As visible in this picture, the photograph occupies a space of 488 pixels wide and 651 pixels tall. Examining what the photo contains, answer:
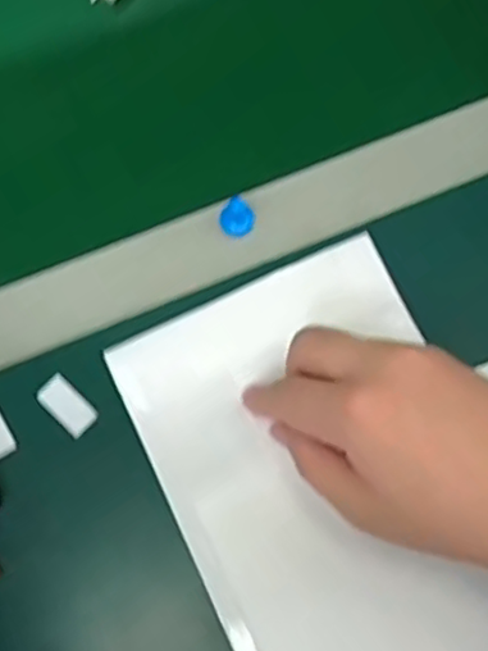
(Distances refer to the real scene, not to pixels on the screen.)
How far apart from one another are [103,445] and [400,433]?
154mm

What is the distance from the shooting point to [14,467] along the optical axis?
1.233 feet

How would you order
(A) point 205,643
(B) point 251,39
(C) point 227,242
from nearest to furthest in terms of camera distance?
(A) point 205,643 → (C) point 227,242 → (B) point 251,39

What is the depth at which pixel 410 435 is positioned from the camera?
299 mm

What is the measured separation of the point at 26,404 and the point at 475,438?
0.217 metres

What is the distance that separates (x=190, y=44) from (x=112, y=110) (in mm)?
79

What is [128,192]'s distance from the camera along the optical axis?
0.603 metres

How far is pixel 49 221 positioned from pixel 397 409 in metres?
0.399

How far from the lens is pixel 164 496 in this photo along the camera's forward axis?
37.0 centimetres

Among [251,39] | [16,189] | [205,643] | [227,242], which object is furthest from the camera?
[16,189]

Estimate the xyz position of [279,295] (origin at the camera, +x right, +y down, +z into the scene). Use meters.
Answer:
(0.018, -0.015, 0.390)

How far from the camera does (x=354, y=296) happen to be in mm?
394

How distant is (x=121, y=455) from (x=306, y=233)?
15.4 cm

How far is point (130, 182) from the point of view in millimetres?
600

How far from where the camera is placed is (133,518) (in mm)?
369

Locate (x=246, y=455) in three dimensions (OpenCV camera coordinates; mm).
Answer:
(1, 64, 372)

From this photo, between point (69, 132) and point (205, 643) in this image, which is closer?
point (205, 643)

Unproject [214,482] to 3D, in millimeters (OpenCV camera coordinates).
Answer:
(-15, 77, 370)

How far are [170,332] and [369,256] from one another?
0.363 ft

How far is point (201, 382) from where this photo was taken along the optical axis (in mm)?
380

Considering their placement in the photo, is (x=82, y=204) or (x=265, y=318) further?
(x=82, y=204)

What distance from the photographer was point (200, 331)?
1.263 feet

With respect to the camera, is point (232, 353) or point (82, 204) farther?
point (82, 204)
